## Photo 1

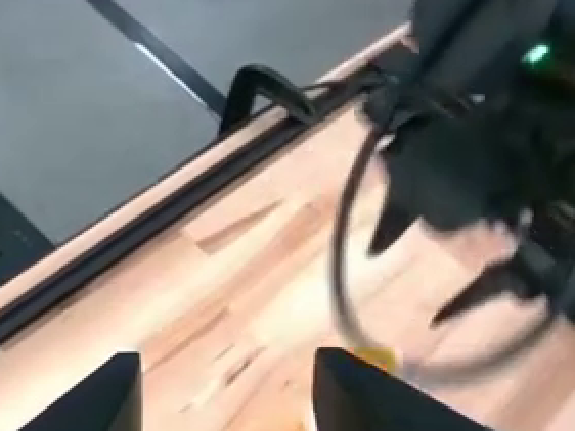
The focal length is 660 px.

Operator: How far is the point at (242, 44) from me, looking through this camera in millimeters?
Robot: 2081
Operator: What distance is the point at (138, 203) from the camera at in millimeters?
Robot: 623
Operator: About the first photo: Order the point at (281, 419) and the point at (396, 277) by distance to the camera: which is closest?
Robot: point at (281, 419)
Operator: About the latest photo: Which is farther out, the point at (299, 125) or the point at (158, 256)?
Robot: point at (299, 125)
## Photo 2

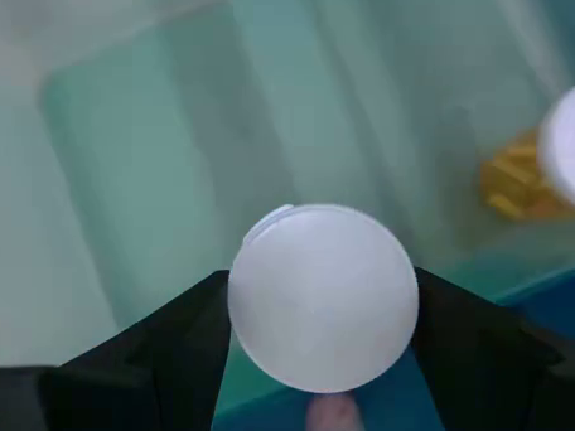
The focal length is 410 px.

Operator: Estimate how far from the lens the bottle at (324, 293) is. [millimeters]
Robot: 93
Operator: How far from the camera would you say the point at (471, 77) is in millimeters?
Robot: 198
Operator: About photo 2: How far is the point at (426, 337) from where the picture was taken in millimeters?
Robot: 91
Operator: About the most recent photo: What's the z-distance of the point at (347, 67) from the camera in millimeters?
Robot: 202
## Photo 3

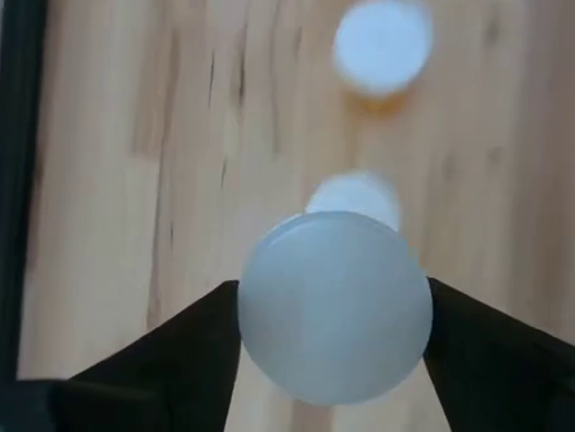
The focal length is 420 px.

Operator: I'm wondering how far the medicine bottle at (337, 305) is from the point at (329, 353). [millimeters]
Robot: 11
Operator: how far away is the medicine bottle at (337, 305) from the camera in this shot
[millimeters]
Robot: 92
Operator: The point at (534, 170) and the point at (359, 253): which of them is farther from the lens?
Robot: point at (534, 170)
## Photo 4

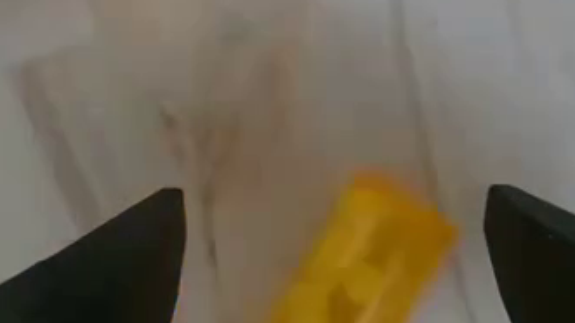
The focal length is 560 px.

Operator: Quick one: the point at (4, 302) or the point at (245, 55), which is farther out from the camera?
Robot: point at (245, 55)
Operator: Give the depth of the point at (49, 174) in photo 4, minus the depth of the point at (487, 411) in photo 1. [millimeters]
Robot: -490
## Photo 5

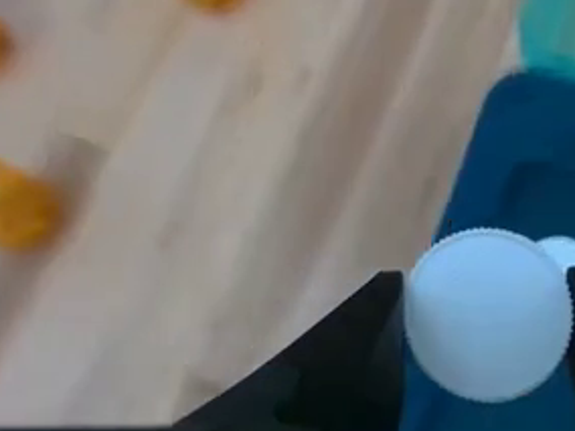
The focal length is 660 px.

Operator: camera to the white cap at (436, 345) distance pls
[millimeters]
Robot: 91
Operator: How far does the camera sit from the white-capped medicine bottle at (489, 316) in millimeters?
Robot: 90
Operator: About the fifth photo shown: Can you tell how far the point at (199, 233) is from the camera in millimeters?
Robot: 333
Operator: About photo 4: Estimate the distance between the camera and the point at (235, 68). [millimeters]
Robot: 113
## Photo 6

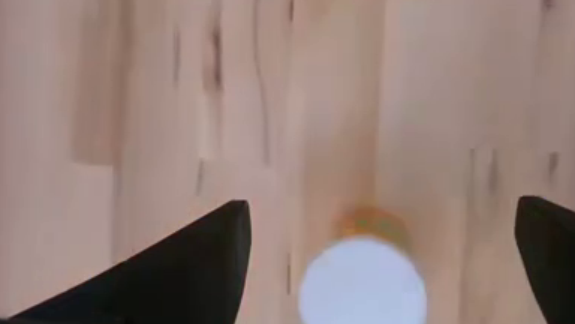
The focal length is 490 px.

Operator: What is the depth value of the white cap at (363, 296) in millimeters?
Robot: 167
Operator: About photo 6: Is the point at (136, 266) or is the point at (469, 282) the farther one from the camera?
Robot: point at (469, 282)
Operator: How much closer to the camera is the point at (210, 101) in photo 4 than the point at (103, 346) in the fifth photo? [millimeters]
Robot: 218
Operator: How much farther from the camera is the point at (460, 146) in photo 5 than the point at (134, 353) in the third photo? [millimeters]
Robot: 238
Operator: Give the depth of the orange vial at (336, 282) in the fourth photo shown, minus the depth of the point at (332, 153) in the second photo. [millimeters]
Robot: -87
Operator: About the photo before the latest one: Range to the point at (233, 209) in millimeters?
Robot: 332
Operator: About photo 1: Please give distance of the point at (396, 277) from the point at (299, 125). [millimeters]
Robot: 193
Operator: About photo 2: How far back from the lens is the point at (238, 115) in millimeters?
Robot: 203
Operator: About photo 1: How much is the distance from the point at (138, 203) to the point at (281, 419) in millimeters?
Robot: 240
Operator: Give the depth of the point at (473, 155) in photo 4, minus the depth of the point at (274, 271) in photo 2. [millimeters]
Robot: 22
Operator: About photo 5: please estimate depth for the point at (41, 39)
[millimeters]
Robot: 397
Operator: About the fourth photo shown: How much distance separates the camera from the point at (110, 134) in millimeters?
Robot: 115
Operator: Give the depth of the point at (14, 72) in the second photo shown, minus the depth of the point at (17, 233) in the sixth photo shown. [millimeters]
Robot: -53
